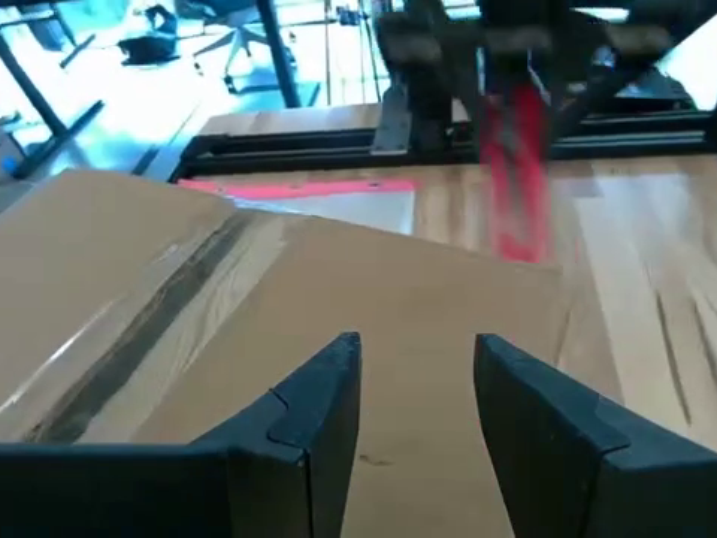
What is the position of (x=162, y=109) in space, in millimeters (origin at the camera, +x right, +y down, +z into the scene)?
(-1119, -908, 2797)

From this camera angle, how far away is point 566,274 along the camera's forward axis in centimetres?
50.9

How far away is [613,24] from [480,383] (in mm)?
269

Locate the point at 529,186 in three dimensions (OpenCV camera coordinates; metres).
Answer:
(0.095, -0.046, 0.266)

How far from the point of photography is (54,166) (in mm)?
2527

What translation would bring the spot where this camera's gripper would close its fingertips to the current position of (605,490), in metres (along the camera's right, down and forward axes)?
(0.015, 0.006, -0.054)

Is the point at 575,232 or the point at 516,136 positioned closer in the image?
the point at 516,136

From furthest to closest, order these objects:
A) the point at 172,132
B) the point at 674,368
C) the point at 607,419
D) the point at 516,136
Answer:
the point at 172,132 → the point at 674,368 → the point at 516,136 → the point at 607,419

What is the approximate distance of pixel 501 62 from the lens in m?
0.296

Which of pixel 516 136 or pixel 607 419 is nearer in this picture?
pixel 607 419

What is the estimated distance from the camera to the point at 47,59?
131.44 inches

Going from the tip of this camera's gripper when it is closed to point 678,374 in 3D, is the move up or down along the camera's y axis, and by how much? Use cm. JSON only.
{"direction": "down", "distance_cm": 7.3}

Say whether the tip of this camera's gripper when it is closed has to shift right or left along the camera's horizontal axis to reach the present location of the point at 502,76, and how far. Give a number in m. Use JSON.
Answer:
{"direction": "right", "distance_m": 0.076}

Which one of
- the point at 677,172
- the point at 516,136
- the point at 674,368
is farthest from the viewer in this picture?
the point at 677,172

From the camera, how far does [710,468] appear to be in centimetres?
4.0

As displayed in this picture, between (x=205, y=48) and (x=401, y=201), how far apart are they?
9.766 ft

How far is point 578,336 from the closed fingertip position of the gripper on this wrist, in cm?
40.1

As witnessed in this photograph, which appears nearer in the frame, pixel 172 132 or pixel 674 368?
pixel 674 368

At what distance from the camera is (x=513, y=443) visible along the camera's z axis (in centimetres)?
8.3

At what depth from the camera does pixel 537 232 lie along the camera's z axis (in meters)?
0.245

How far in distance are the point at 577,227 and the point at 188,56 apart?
126.42 inches

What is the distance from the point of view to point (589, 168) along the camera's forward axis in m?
0.625

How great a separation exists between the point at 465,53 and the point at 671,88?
571 mm

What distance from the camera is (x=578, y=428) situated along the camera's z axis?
63 mm

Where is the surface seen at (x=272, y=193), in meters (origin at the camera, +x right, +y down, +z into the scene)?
(-0.122, -0.107, 0.697)

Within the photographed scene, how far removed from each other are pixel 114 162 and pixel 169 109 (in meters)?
0.506

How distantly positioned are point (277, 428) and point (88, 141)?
306.7 centimetres
